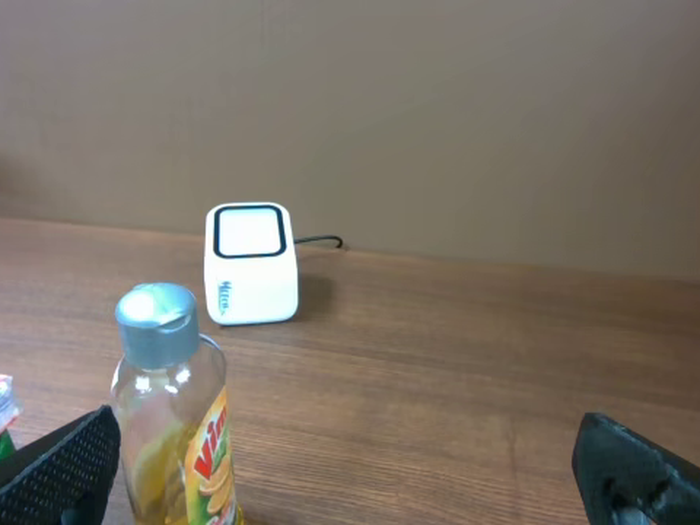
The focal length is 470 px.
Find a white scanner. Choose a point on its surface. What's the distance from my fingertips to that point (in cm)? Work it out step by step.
Where the fingertips would meet: at (345, 435), depth ≈ 9.5 cm
White scanner: at (253, 276), depth ≈ 45.3 cm
Ahead = object depth - fingertip depth = 45.3 - 9.5 = 35.8 cm
Right of the fingertips ≈ -8.9 cm
Down from the fingertips ≈ -2.1 cm
Straight-line distance = √(ahead² + right² + down²) = √(35.8² + (-8.9)² + (-2.1)²) = 36.9 cm
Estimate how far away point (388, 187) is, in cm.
60.3
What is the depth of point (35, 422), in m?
0.346
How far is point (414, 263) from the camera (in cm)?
61.2
